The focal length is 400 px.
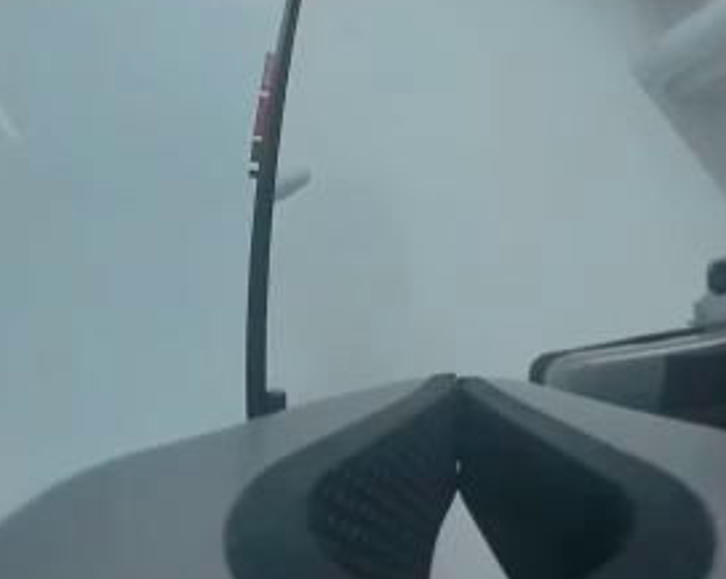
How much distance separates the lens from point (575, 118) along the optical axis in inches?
38.61

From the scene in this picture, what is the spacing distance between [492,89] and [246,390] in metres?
0.903

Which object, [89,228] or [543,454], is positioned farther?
[89,228]

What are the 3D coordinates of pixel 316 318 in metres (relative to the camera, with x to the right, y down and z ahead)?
(-0.091, 0.058, 0.817)

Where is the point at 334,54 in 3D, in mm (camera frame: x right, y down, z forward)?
(-84, -528, 828)

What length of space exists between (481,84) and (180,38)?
75.5 cm

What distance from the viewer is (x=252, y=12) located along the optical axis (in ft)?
1.522

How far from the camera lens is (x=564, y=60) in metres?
0.982

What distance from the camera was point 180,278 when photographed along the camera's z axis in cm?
44.5

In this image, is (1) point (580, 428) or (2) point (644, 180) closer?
(1) point (580, 428)

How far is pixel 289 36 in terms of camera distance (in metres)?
0.474

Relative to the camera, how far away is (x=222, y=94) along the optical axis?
1.497 ft

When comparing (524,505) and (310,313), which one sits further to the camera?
(310,313)

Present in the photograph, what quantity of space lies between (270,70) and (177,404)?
40.5cm

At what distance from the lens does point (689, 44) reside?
834 millimetres

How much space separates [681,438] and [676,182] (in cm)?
148.2

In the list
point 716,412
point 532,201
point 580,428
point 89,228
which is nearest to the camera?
point 580,428

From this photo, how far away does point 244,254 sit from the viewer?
461mm

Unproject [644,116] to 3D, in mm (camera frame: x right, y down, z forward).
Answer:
(951, -556, 1058)

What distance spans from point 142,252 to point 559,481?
462 mm

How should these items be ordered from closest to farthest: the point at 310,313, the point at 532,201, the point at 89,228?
the point at 89,228
the point at 310,313
the point at 532,201

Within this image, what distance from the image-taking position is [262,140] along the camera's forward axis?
466 millimetres

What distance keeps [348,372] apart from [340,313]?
0.117 metres
